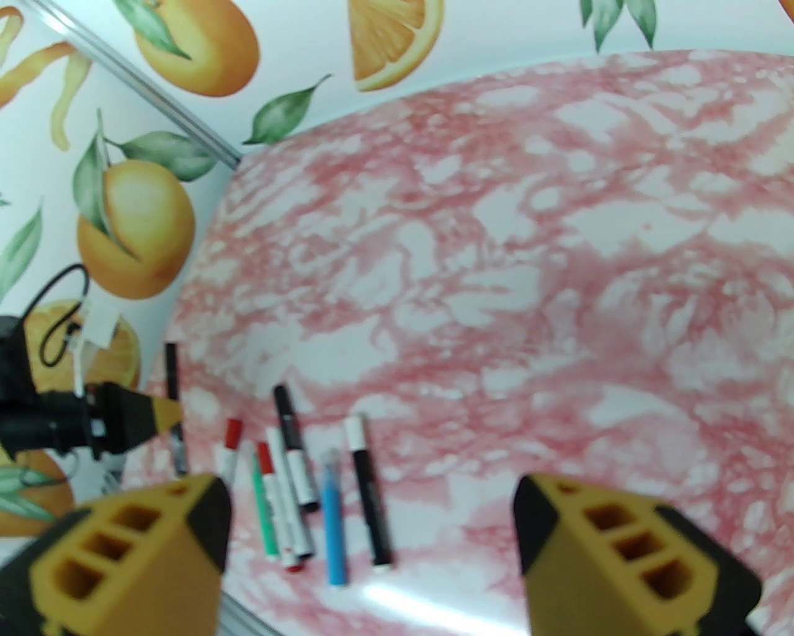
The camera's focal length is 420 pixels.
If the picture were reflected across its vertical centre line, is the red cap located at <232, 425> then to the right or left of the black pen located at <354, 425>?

right

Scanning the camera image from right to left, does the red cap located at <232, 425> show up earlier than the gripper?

no

